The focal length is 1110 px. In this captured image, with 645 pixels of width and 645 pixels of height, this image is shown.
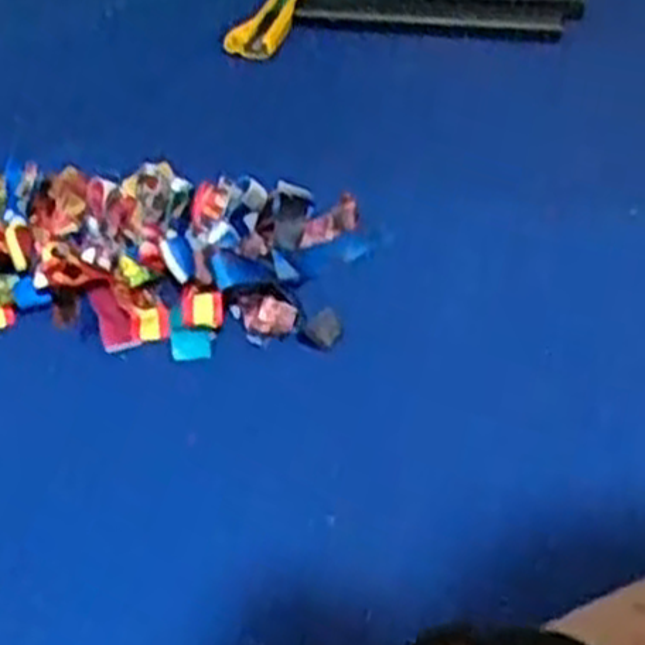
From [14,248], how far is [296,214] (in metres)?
0.166

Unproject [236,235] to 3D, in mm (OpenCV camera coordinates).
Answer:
(-50, -51, 649)

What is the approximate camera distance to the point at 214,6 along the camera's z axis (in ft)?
3.348

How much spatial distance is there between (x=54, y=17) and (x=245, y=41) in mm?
395

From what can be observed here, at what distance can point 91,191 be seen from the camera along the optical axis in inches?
26.18

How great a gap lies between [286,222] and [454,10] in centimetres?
33.3

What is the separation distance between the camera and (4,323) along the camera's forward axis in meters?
0.634

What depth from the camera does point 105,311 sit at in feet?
2.062

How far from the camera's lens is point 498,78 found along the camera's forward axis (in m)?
0.923

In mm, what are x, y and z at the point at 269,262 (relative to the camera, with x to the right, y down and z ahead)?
(-30, -34, 626)

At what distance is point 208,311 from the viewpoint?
23.64 inches

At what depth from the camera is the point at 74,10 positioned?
114.9 centimetres

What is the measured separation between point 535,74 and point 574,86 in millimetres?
53

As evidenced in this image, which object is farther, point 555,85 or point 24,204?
point 555,85

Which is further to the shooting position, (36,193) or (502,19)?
(502,19)

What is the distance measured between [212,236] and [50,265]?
0.098 m

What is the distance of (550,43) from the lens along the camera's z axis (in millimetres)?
876

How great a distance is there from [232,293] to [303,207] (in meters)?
0.079

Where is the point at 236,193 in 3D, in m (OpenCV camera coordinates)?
(-0.051, -0.077, 0.659)

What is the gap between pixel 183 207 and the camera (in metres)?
0.658
